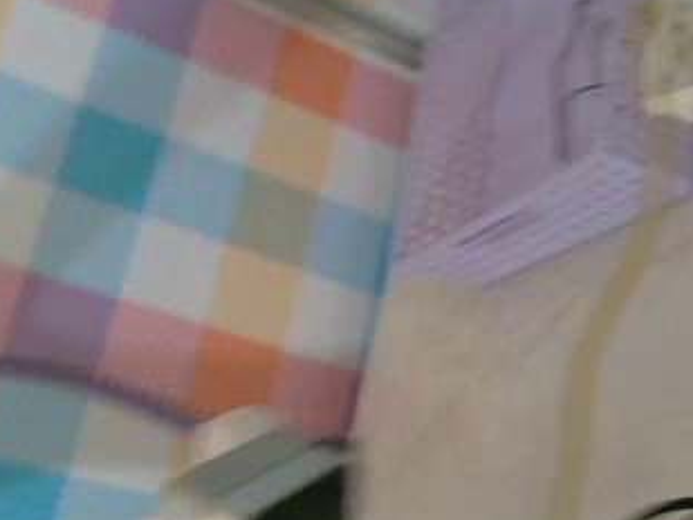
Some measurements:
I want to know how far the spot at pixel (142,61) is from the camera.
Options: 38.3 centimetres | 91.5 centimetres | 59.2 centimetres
91.5 centimetres
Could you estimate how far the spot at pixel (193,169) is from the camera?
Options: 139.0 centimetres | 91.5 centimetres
91.5 centimetres
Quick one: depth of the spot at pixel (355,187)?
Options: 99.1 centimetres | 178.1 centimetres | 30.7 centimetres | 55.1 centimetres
99.1 centimetres
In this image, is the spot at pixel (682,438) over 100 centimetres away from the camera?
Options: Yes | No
No
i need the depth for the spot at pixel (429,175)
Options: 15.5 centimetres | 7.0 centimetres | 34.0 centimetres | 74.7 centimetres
74.7 centimetres
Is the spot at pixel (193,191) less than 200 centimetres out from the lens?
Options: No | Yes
Yes
